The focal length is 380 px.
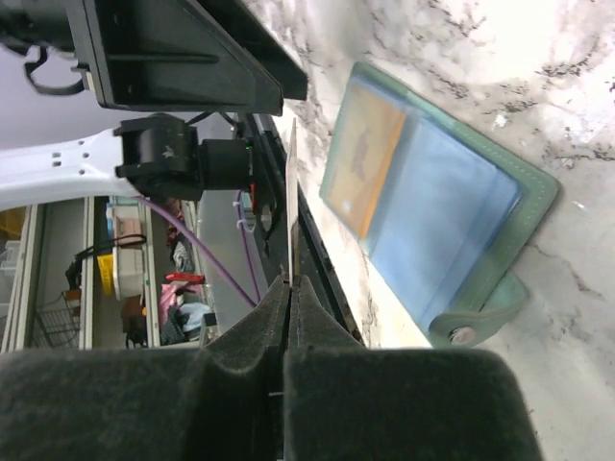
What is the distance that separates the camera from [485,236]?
160 millimetres

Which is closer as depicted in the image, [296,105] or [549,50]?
[549,50]

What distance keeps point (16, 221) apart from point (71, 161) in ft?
7.82

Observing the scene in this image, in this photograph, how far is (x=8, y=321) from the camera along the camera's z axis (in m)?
1.85

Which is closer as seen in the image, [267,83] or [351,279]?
[267,83]

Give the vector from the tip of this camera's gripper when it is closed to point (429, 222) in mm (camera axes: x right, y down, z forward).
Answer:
(65, -25, 39)

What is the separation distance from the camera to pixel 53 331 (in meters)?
2.05

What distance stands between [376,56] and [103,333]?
234.8 centimetres

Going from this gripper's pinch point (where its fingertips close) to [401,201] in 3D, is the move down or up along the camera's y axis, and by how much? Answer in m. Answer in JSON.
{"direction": "up", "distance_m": 0.037}

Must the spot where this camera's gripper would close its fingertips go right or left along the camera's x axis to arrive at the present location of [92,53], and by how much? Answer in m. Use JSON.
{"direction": "left", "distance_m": 0.095}

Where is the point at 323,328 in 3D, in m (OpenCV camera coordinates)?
(0.003, 0.023, 0.090)

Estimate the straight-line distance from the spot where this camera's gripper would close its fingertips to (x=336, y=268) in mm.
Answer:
157

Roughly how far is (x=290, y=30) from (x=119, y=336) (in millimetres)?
2316

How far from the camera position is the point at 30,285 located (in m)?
2.02

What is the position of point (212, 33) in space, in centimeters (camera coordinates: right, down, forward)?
(-4.5, -9.3, 17.4)

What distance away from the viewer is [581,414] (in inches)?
5.38

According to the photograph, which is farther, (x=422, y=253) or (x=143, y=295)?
(x=143, y=295)

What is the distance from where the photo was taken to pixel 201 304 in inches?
83.09

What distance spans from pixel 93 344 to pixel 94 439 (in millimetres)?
2259

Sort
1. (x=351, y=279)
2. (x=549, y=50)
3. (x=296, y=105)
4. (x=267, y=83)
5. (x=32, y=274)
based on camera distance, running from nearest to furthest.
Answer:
(x=549, y=50)
(x=267, y=83)
(x=351, y=279)
(x=296, y=105)
(x=32, y=274)

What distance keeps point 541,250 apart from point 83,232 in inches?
109.14

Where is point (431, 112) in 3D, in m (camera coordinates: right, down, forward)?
(0.060, -0.060, 0.186)

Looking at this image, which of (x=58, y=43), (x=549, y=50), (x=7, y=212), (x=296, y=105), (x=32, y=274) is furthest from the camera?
(x=7, y=212)

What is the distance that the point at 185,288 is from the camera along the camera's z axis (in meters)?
2.17

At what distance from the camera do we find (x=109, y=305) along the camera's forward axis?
2222mm

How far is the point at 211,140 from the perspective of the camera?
1.473ft

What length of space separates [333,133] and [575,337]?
18.8cm
